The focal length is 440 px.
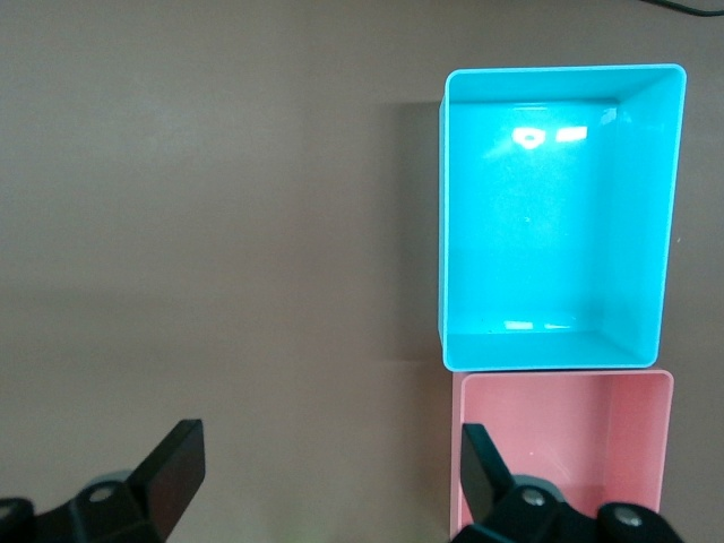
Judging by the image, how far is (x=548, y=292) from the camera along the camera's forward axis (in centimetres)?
57.2

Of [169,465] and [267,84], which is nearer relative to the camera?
[169,465]

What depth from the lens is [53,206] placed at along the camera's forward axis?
563mm

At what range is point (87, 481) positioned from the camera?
62.8 centimetres

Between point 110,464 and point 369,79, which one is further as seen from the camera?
point 110,464

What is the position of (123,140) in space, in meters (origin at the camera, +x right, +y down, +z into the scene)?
(-0.304, -0.167, 0.548)

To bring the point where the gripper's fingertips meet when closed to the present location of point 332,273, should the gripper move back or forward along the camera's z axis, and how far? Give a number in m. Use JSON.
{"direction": "forward", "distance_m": 0.408}

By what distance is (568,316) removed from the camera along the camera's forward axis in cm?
57.6

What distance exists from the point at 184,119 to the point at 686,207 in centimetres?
64.2

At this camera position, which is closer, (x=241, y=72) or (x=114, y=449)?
(x=241, y=72)

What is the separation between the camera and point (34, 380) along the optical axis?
0.60m

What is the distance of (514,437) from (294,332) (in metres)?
0.34

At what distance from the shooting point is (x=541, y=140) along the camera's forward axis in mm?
540

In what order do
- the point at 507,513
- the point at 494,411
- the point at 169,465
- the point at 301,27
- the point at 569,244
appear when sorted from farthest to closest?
the point at 494,411
the point at 569,244
the point at 301,27
the point at 169,465
the point at 507,513

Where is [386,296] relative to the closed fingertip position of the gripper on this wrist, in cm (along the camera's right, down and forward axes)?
(3.9, -2.9, 41.2)

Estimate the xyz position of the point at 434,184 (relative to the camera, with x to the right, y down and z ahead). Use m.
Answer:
(0.088, -0.111, 0.551)

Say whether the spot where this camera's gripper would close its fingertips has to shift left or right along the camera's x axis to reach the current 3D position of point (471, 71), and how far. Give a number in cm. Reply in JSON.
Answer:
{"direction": "right", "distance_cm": 11.6}

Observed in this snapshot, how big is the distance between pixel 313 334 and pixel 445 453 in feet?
0.82

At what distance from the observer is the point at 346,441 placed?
612 mm

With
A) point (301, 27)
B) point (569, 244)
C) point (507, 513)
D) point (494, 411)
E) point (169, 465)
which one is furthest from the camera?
point (494, 411)

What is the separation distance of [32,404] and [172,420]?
0.20 metres

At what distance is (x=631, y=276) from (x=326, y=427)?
17.17 inches

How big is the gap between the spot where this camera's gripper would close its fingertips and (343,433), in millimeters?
476

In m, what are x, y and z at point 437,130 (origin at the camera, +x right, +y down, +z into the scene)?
(0.089, -0.176, 0.540)

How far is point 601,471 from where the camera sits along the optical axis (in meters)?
0.61

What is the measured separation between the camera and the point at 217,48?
527 mm

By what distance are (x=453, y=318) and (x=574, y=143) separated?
26.7 cm
